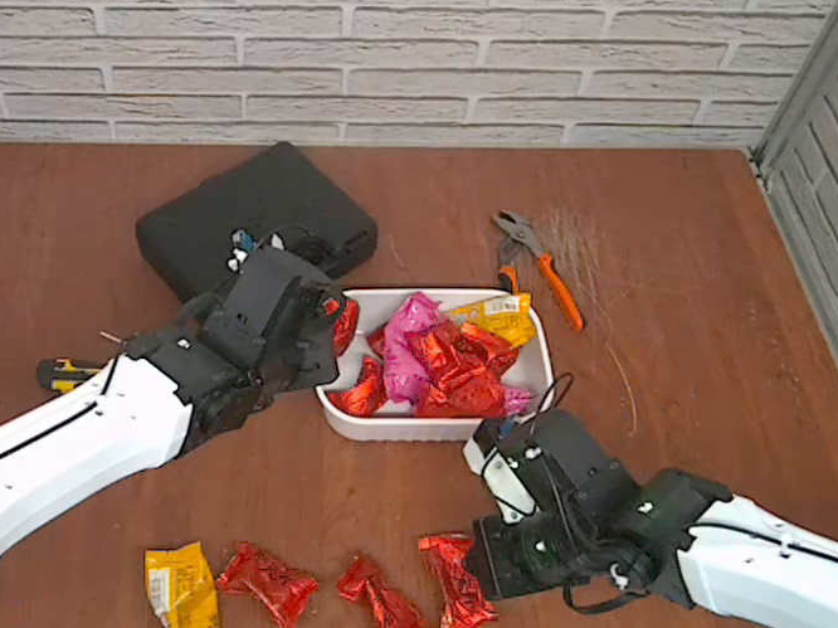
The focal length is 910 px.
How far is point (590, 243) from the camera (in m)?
1.14
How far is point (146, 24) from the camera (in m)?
1.12
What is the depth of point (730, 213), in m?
1.17
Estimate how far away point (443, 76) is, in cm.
118.2
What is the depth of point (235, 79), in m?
1.18
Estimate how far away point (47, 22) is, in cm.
111.8
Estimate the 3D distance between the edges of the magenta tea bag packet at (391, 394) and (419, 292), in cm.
11.4
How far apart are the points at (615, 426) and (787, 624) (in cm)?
44.1
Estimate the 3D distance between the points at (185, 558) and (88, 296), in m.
0.36
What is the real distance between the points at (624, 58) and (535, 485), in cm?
67.4
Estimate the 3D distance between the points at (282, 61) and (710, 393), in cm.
63.8
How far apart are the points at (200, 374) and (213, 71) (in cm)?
64.2
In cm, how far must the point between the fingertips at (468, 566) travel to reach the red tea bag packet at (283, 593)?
17.4
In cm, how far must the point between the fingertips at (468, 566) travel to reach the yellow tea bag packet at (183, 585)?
26.4
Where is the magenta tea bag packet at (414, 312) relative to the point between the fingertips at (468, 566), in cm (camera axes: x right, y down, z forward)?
-3.2, -22.6, 13.3
